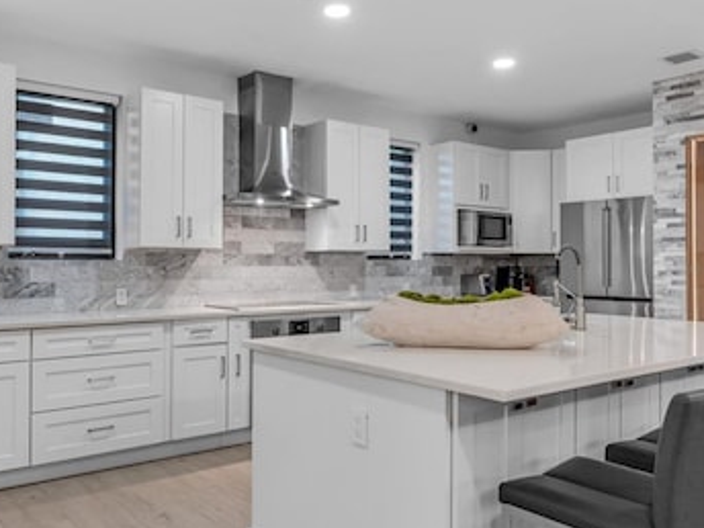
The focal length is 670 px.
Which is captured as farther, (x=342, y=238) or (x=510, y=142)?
(x=510, y=142)

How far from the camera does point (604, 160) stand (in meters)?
5.72

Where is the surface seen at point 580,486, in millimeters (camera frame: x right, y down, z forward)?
(671, 655, 1989)

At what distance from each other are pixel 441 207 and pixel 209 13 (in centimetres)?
303

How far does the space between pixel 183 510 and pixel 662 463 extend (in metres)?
2.39

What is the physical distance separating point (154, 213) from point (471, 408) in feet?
9.71

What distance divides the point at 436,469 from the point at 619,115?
5.28 metres

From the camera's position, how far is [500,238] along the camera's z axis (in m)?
6.38

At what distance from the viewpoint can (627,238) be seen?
216 inches

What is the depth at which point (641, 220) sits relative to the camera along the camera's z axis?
5.38m

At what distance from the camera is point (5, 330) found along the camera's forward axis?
3.49m

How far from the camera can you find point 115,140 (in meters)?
4.52

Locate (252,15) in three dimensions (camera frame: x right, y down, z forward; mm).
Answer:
(-557, -1388, 3724)

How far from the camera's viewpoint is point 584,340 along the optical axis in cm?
273

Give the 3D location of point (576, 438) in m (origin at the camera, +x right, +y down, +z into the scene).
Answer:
(0.79, 0.62, 2.39)

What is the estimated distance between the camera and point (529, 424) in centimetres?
217

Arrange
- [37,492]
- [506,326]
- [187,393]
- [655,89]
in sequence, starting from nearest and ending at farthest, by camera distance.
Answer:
[506,326]
[37,492]
[187,393]
[655,89]

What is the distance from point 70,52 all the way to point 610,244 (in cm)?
434

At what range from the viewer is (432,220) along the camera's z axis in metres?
6.13

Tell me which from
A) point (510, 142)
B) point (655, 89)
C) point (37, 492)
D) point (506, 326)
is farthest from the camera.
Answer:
point (510, 142)

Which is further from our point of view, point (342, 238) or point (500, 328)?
point (342, 238)

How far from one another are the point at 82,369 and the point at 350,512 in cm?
219

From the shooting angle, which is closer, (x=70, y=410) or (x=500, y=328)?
(x=500, y=328)
